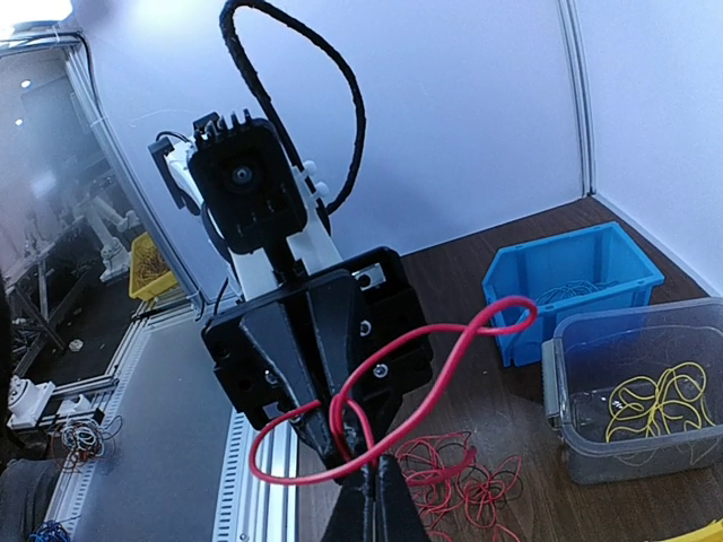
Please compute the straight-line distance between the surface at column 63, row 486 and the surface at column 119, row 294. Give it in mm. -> 3211 millimetres.
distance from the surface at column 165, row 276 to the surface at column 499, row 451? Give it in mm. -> 982 millimetres.
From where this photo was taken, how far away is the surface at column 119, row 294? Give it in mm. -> 3188 millimetres.
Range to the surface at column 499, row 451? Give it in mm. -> 417 millimetres.
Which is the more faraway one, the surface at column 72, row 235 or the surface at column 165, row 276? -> The surface at column 72, row 235.
